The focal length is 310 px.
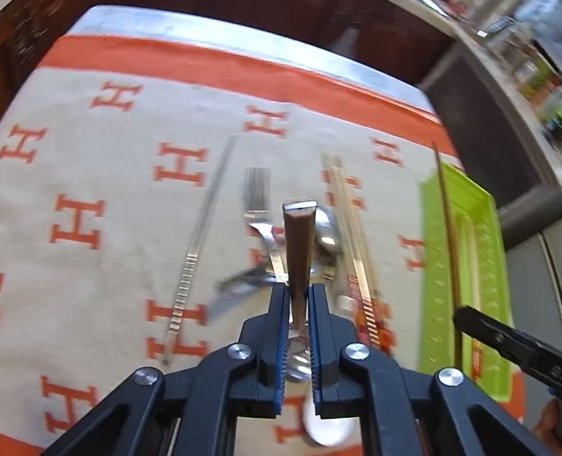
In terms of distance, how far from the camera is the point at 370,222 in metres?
0.323

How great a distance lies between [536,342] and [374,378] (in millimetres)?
139

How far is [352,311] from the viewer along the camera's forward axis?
26.4 centimetres

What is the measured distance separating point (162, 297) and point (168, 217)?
0.068m

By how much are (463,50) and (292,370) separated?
1.021 m

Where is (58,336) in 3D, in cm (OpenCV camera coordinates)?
(-16.2, 8.1, 16.9)

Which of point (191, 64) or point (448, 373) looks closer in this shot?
point (448, 373)

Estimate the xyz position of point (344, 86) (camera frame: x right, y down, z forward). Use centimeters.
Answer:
(9.8, -22.0, 43.2)

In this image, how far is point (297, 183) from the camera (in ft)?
1.017

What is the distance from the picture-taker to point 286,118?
1.142 feet

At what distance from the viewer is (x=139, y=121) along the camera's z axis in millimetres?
272

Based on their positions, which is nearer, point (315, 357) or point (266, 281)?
point (315, 357)

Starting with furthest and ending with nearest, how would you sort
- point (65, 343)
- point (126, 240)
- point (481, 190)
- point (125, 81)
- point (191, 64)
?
point (481, 190), point (191, 64), point (125, 81), point (126, 240), point (65, 343)

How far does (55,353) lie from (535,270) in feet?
2.837

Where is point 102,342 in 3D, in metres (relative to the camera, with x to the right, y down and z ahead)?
(-0.129, 0.084, 0.182)

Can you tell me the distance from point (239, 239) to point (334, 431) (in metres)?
0.176

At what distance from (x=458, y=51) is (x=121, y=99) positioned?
1001 millimetres

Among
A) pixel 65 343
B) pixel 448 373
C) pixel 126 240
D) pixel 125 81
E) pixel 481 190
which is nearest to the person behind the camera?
pixel 448 373

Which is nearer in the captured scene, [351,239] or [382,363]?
[382,363]

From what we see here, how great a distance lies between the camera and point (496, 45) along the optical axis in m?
0.723

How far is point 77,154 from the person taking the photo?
0.761 feet

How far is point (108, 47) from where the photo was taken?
300mm

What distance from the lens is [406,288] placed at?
0.989ft
